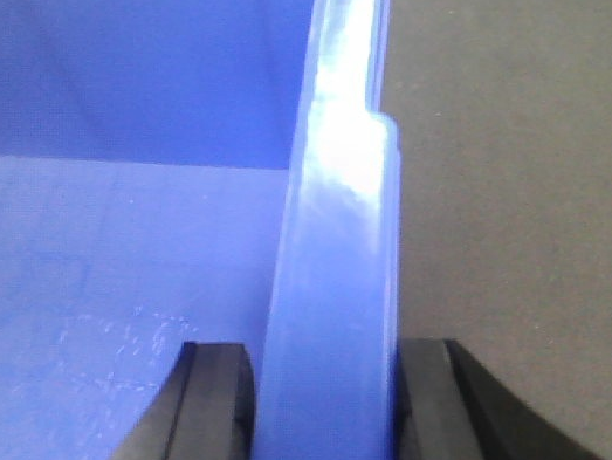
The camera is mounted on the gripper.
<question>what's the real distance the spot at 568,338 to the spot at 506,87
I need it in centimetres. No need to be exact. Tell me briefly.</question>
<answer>29 cm or so.</answer>
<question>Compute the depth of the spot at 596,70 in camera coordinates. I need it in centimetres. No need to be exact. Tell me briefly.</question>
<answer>Roughly 63 cm from the viewpoint.</answer>
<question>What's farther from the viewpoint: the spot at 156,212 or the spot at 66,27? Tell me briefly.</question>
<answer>Farther: the spot at 156,212</answer>
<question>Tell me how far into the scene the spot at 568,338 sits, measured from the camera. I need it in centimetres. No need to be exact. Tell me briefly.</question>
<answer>46 cm.</answer>
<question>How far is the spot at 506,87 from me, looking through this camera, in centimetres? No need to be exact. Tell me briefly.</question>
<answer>Close to 63 cm.</answer>
